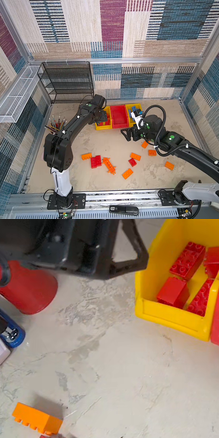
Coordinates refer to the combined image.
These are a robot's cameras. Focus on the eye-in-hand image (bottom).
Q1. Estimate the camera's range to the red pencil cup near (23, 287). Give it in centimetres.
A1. about 50.0 cm

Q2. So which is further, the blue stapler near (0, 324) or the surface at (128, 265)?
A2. the blue stapler near (0, 324)

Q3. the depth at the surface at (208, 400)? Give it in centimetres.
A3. about 32.5 cm

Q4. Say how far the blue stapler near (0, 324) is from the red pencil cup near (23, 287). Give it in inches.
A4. about 2.8 in

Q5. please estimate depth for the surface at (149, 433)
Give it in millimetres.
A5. about 340 mm

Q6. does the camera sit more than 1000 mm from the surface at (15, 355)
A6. no

